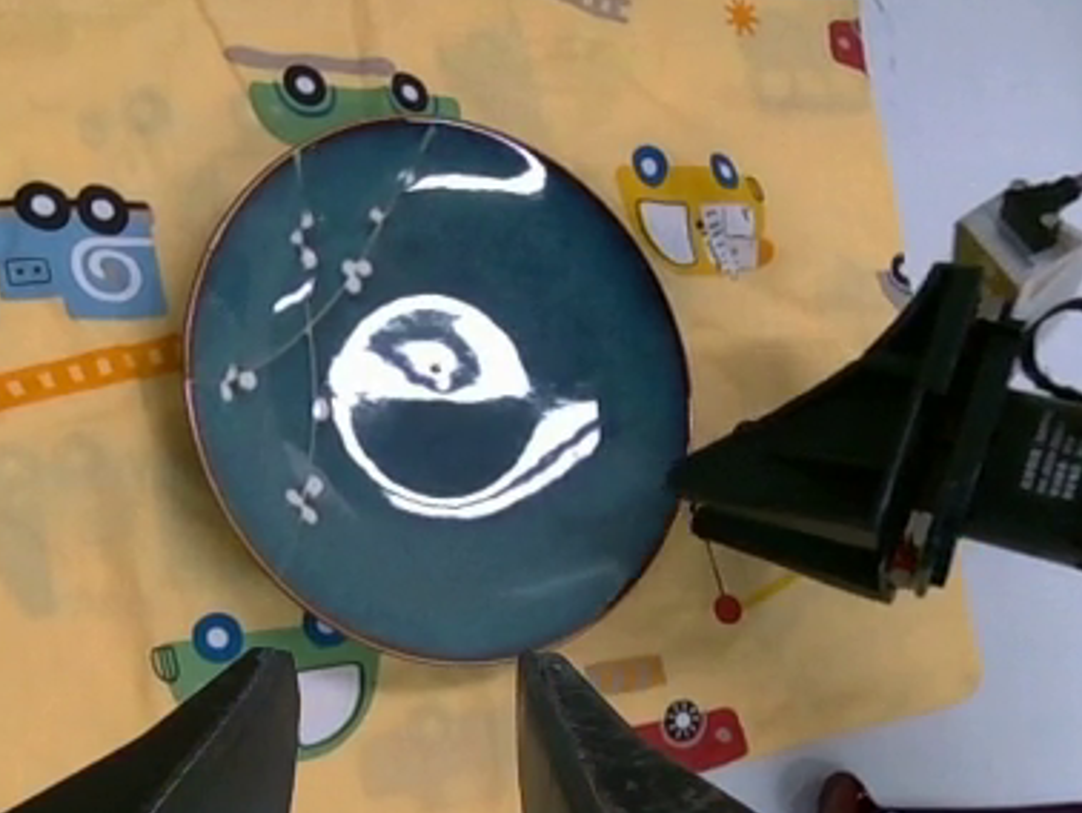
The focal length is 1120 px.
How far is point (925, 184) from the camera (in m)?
0.586
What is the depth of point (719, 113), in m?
0.531
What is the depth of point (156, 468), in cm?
40.6
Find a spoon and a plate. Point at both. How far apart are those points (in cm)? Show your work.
Spoon: pixel (851, 811), depth ~ 51.0 cm
Plate: pixel (439, 376), depth ~ 44.9 cm
Offset in the image plane ~ 26.7 cm
Depth offset = 51.0 - 44.9 = 6.1 cm
Total distance = sqrt(offset in the image plane**2 + depth offset**2) = sqrt(26.7**2 + 6.1**2) = 27.4 cm
